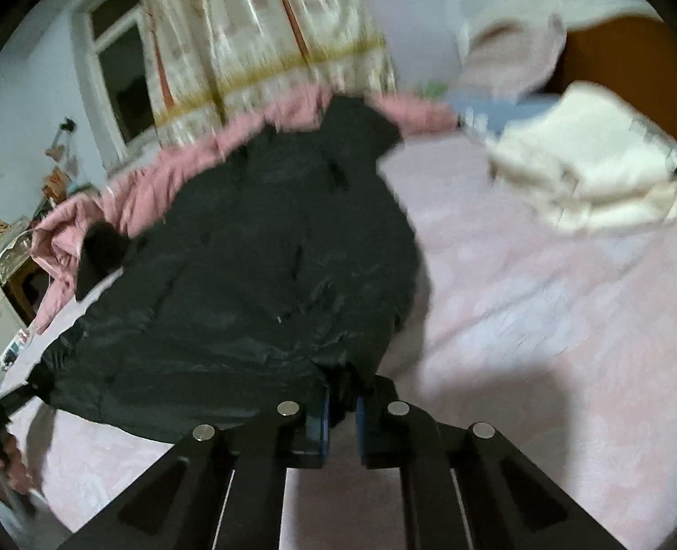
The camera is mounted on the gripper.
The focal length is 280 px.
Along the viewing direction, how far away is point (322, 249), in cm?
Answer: approx. 23.5cm
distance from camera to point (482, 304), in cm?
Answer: approx. 16.1cm
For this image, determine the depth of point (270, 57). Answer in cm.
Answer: approx. 90.9cm
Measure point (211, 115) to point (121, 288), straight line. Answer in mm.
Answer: approx. 1093mm
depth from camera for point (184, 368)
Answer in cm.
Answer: approx. 17.7cm
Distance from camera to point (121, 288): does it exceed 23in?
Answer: nope
